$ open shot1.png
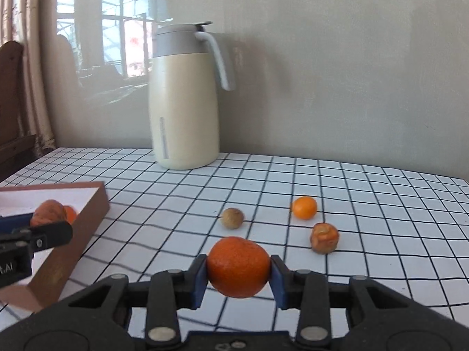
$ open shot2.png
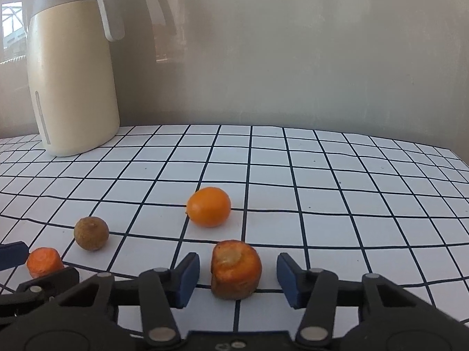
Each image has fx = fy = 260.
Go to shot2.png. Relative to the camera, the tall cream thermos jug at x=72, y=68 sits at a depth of 24.4 centimeters.
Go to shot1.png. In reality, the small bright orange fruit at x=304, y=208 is 3.5 centimeters wide.
